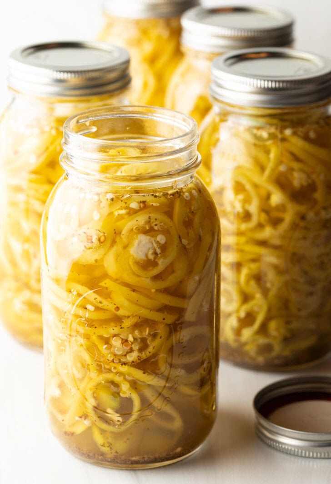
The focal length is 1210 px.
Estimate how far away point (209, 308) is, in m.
0.644
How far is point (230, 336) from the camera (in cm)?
74.4
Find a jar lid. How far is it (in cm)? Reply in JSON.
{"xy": [69, 68], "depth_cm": 71.3}
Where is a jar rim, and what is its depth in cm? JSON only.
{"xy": [132, 140], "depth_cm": 66.0}
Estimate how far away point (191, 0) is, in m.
0.892
